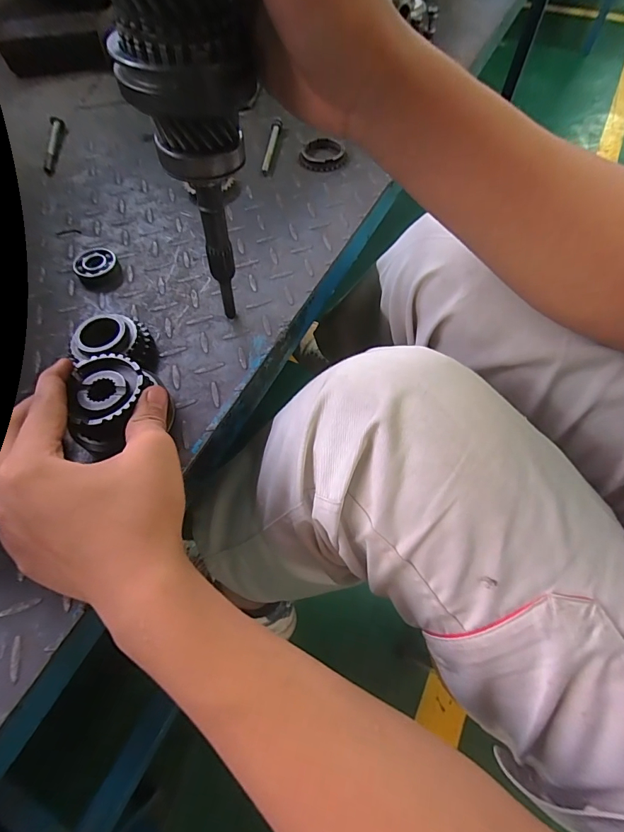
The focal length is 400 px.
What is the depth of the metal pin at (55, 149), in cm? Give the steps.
Opposite edges: (58, 117), (50, 176)
Actual size ≈ 7.4 cm
Size in pixels = sqrt((58 - 50)^2 + (176 - 117)^2) = 60 px
Distance from the camera = focal length * actual size / size in pixels = 400 * 7.4 / 60 = 49.3 cm
